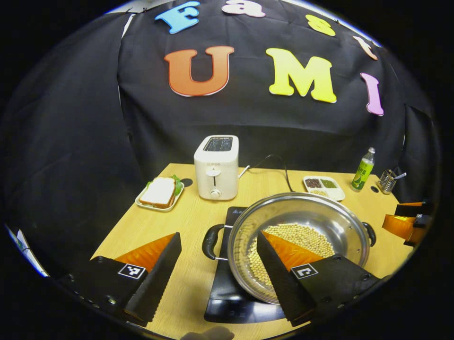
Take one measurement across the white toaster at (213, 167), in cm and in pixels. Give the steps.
Real size ≈ 11.4 cm
Edge pixels: (195, 167), (238, 167)
Size in the image = 238 - 195 = 43 px
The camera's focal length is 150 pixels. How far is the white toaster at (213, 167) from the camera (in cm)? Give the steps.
Distance from the camera = focal length * real size / size in the image = 150 * 11.4 / 43 = 39.8 cm
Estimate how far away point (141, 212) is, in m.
0.39
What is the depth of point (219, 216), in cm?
38.7
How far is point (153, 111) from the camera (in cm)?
56.9
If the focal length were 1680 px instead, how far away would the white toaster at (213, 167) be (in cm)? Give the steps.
Distance from the camera = focal length * real size / size in the image = 1680 * 11.4 / 43 = 445.4 cm
